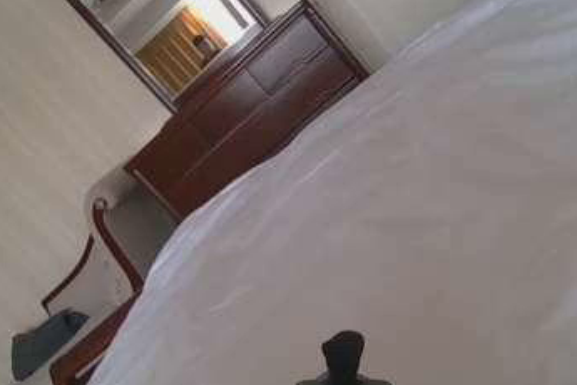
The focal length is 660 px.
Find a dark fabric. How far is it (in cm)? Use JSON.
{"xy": [35, 345], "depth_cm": 361.0}
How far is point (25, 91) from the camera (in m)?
3.460
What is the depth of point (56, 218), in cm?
370.8
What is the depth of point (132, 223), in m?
3.127
